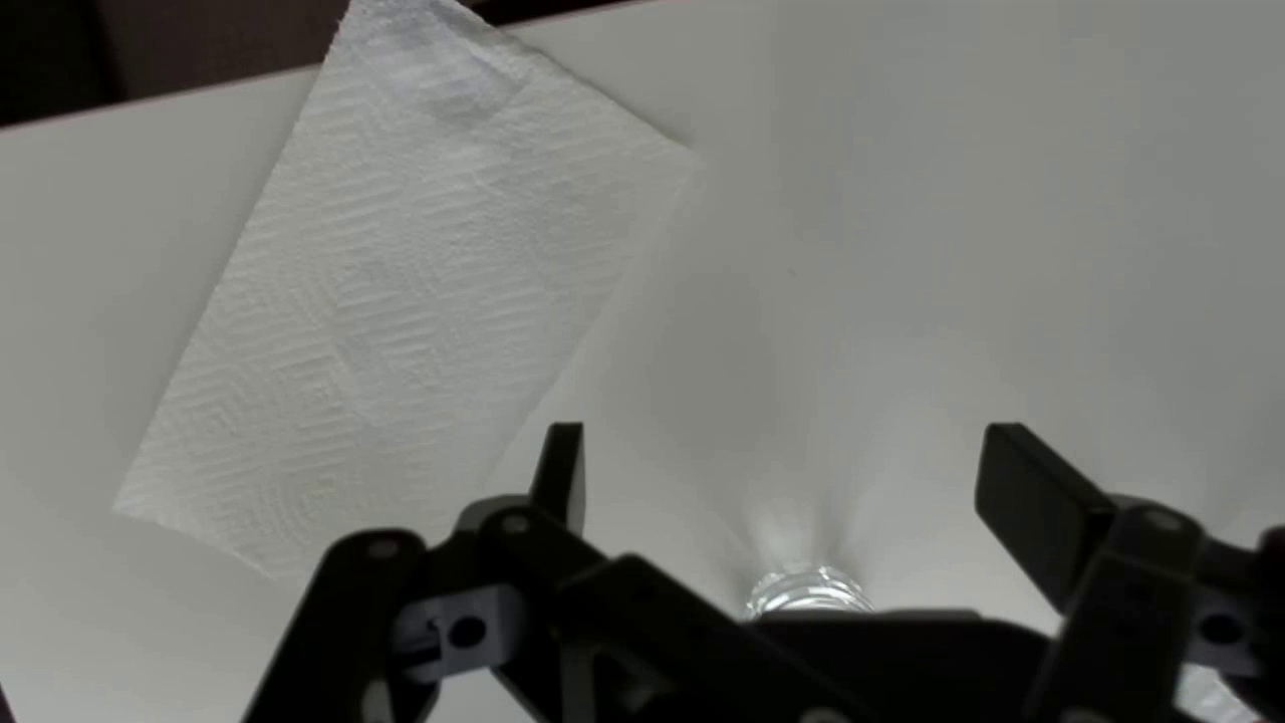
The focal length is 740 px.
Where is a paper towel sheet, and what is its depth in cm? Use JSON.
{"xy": [470, 189], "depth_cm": 32.2}
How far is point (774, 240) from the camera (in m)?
0.321
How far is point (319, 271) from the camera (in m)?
0.334
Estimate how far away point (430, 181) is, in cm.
32.2
